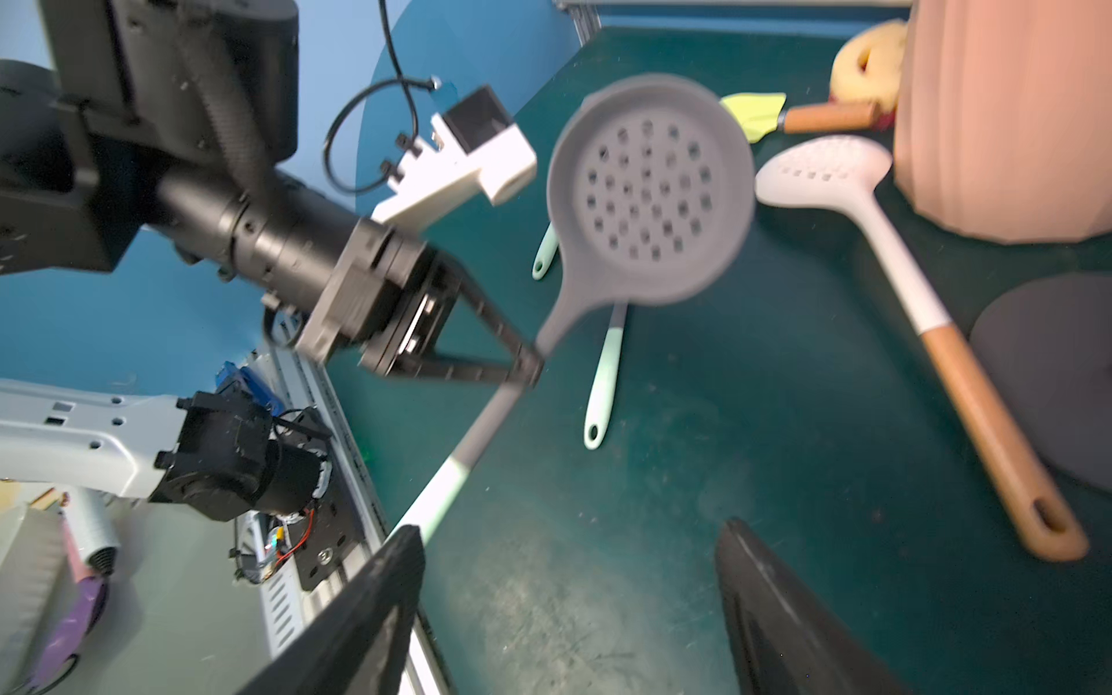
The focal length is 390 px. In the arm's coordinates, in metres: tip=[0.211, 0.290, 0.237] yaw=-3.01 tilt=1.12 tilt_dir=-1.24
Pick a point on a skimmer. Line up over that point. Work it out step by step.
Skimmer: pixel (650, 193)
Where the gripper would land: (681, 597)
Offset right in the picture ≈ 0.034 m (measured in the arm's xy plane; from this camera angle, the point appears left of the landing spot)
Offset up in the picture ≈ 0.174 m
Picture right, in the arm's axes = (cos(yaw), sin(yaw)) = (cos(-3.01), sin(-3.01)) = (-0.991, -0.131)
Picture up, in the arm's axes = (-sin(yaw), cos(yaw)) = (0.131, -0.991)
Move = offset right × picture right + offset up × picture up = 0.034 × (-0.991, -0.131) + 0.174 × (0.131, -0.991) = (-0.011, -0.177) m
Goal = tip + move = (0.211, 0.290) + (-0.011, -0.177) = (0.200, 0.113) m
Distance to move = √((-0.011)² + (-0.177)²) = 0.177 m
Lined up already (within 0.02 m)? 0.177 ≥ 0.02, so no
